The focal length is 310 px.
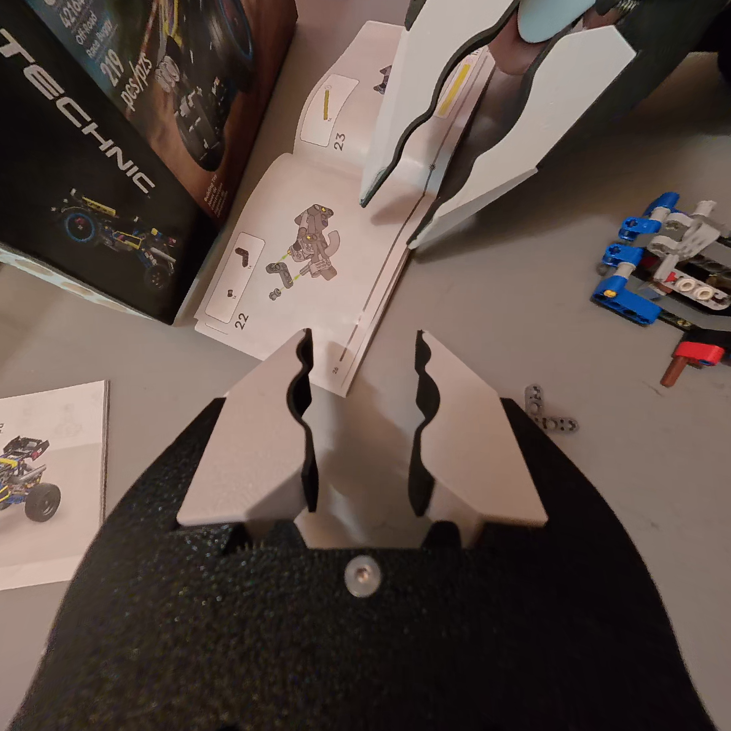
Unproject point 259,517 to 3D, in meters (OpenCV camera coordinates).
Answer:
(-0.022, 0.031, 0.063)

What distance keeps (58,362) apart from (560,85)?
292mm

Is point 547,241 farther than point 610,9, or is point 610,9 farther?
point 547,241

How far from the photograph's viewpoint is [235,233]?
0.628 ft

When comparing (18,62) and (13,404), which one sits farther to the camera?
(13,404)

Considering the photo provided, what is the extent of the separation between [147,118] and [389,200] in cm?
12.5

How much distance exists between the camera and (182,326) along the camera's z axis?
190mm

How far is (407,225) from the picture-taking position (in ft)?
0.603

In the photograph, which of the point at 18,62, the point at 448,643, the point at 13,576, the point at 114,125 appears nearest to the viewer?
the point at 448,643

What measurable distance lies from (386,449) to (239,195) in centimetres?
19.3

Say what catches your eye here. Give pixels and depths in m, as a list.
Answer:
- toy box (99, 158): 0.125 m
- grey L-shaped beam (548, 419): 0.155 m
- open white instruction booklet (336, 308): 0.175 m

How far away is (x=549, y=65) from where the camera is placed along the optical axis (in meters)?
0.111

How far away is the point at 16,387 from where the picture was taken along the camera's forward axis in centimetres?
18.9

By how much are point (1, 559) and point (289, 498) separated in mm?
214

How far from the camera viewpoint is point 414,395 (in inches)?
6.56

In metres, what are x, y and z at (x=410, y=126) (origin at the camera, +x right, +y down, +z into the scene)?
(0.019, -0.101, 0.129)

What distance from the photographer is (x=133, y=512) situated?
0.205 feet

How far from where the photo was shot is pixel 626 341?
0.533 ft
